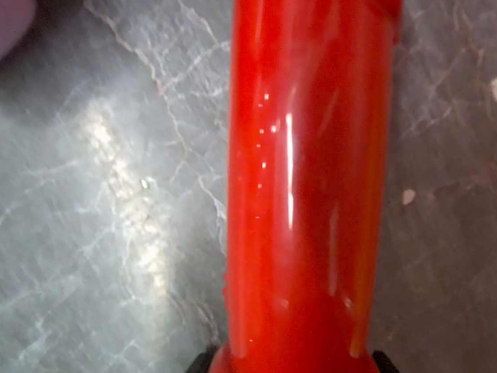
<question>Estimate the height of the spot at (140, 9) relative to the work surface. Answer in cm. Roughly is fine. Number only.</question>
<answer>0</answer>
